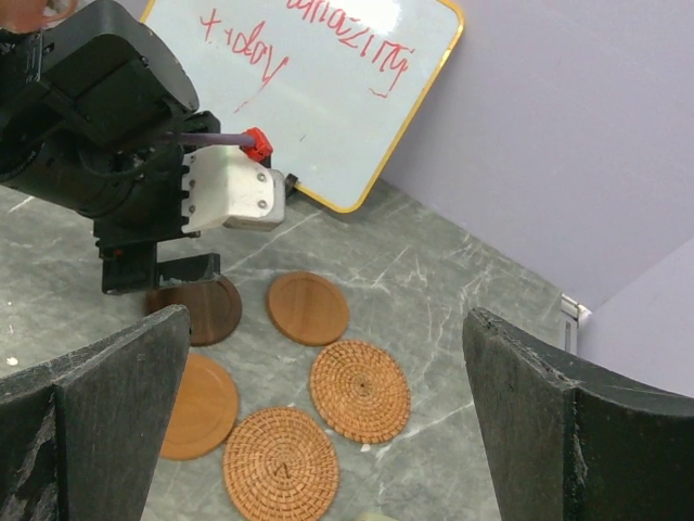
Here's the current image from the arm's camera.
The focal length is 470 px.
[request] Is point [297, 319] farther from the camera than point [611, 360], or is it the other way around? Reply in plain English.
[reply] Point [611, 360] sits farther back.
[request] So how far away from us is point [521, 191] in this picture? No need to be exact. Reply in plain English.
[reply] 648 millimeters.
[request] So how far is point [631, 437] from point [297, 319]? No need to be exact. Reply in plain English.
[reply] My estimate is 432 millimeters.
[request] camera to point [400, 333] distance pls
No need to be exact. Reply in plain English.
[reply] I'd say 531 millimeters.
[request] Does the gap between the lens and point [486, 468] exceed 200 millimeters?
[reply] yep
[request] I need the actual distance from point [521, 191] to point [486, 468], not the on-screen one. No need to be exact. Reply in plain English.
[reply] Straight line: 366 millimeters.
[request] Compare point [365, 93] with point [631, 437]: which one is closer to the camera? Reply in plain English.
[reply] That's point [631, 437].
